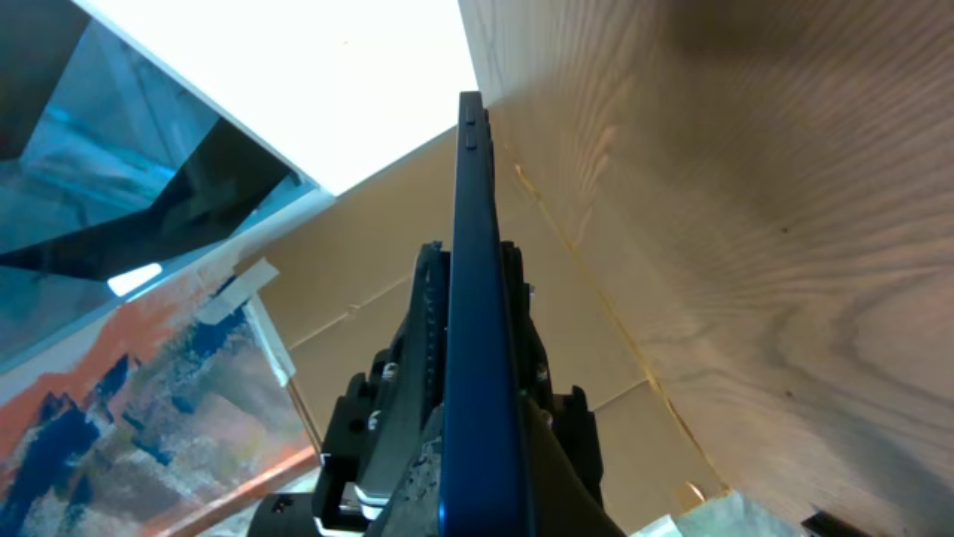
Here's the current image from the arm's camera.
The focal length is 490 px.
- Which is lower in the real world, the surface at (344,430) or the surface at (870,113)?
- The surface at (870,113).
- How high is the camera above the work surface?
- 15.2 cm.
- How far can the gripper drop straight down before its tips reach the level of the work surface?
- 17.3 cm.
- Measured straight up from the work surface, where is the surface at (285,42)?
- 22.5 cm.
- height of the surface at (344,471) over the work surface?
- 23.4 cm.
